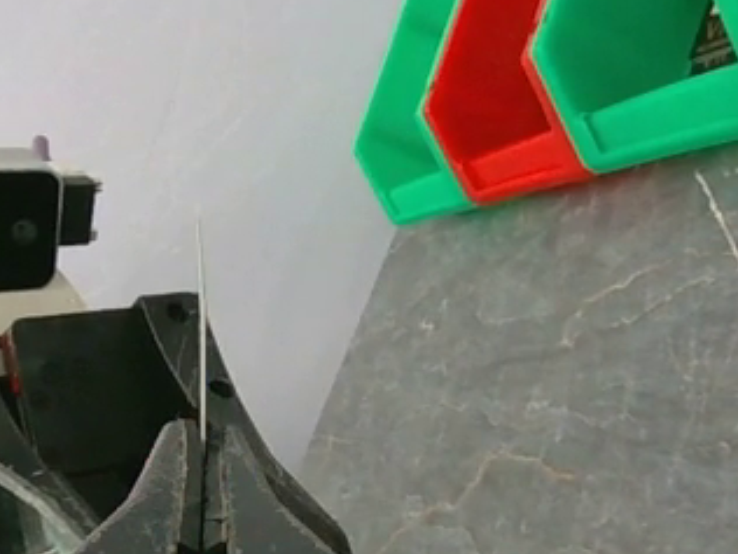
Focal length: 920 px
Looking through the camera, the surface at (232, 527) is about 98 millimetres away.
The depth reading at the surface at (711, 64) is 456 millimetres.
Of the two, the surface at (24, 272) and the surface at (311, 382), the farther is the surface at (311, 382).
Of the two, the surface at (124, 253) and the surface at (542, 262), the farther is the surface at (124, 253).
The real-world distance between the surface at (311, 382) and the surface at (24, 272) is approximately 559 millimetres.
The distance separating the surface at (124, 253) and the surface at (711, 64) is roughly 485 millimetres.
